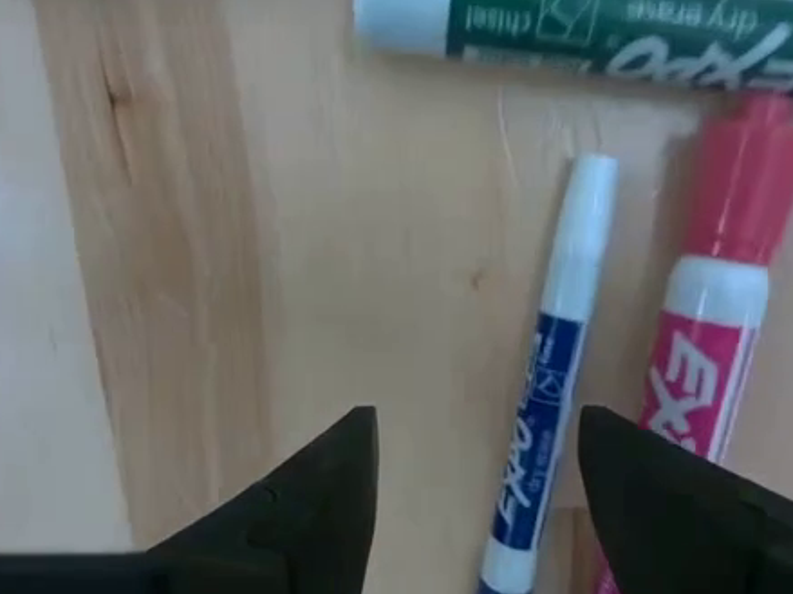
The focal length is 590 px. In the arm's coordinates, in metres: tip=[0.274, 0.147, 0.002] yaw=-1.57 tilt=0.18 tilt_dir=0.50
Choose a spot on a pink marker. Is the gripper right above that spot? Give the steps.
Pink marker: pixel (692, 403)
Spot straight below the gripper: (479, 401)
Error right in the picture: about 0.038 m
Error up in the picture: about 0.005 m
Picture right, in the arm's axes = (cos(yaw), sin(yaw)) = (cos(-1.57), sin(-1.57)) = (0.001, -1.000)
Picture up, in the arm's axes = (-sin(yaw), cos(yaw)) = (1.000, 0.001)
Move = error right * picture right + error up * picture up = 0.038 * (0.001, -1.000) + 0.005 * (1.000, 0.001) = (0.005, -0.038) m
New position = tip + move = (0.274, 0.147) + (0.005, -0.038) = (0.279, 0.109) m
Length of the move = sqrt(0.005^2 + (-0.038)^2) = 0.038 m
Lined up (within 0.02 m)? 0.038 >= 0.02, so no
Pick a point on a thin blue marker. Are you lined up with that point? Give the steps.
Thin blue marker: pixel (539, 488)
Spot straight below the gripper: (479, 401)
Error right in the picture: about 0.012 m
Error up in the picture: about -0.015 m
Picture right, in the arm's axes = (cos(yaw), sin(yaw)) = (cos(-1.57), sin(-1.57)) = (0.001, -1.000)
Picture up, in the arm's axes = (-sin(yaw), cos(yaw)) = (1.000, 0.001)
Move = error right * picture right + error up * picture up = 0.012 * (0.001, -1.000) + (-0.015) * (1.000, 0.001) = (-0.015, -0.012) m
New position = tip + move = (0.274, 0.147) + (-0.015, -0.012) = (0.259, 0.135) m
Length of the move = sqrt((-0.015)^2 + (-0.012)^2) = 0.019 m
Lined up (within 0.02 m)? 0.019 < 0.02, so yes
